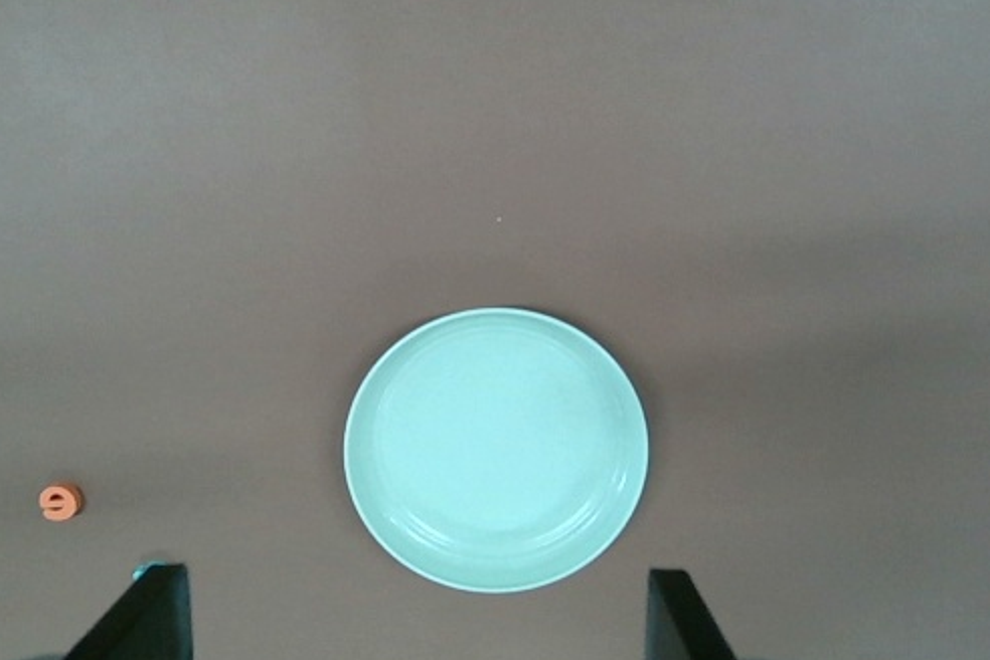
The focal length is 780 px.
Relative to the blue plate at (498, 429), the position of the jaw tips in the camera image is lower.
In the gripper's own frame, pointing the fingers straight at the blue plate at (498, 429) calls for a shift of 1.1 inches to the right and 2.6 inches down.
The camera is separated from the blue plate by 20.7 inches.
